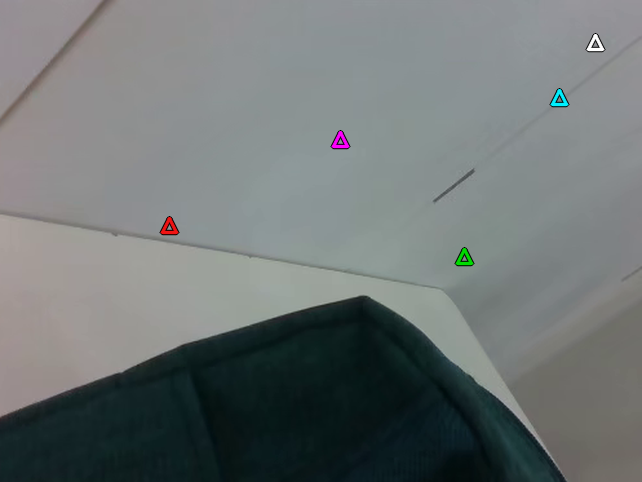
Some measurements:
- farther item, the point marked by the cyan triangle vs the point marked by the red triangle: point marked by the cyan triangle
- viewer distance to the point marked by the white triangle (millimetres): 527
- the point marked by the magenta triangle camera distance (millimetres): 483
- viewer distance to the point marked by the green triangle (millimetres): 773
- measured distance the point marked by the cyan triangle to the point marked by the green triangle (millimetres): 236
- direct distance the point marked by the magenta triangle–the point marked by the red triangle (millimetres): 116
